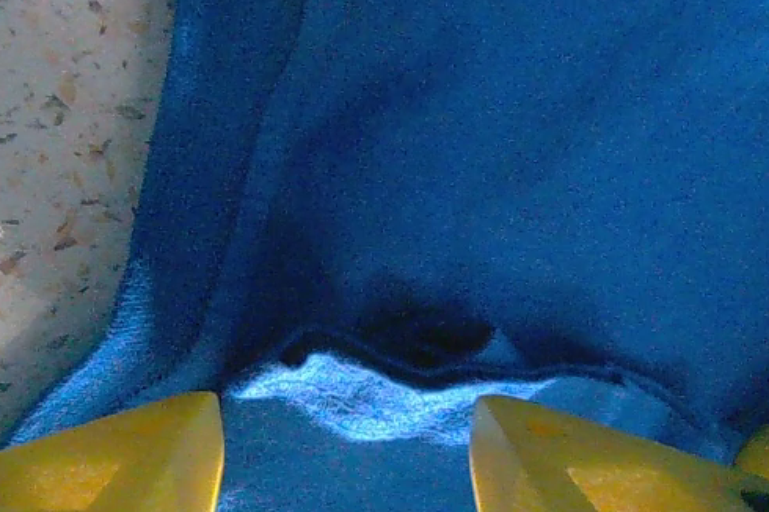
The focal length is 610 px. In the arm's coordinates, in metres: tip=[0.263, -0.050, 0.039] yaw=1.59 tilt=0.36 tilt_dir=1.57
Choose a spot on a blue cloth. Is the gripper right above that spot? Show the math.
Blue cloth: pixel (496, 134)
Where the gripper would land: (324, 381)
Error right in the image: about 0.038 m
Error up in the image: about 0.033 m
Image right, in the arm's axes = (cos(yaw), sin(yaw)) = (cos(1.59), sin(1.59)) = (-0.019, 1.000)
Image up, in the arm's axes = (-sin(yaw), cos(yaw)) = (-1.000, -0.019)
Move = error right * image right + error up * image up = 0.038 * (-0.019, 1.000) + 0.033 * (-1.000, -0.019) = (-0.034, 0.037) m
Target = tip + move = (0.263, -0.050) + (-0.034, 0.037) = (0.229, -0.013) m
Distance to move = sqrt((-0.034)^2 + 0.037^2) = 0.050 m
Lined up (within 0.02 m)? 0.050 >= 0.02, so no
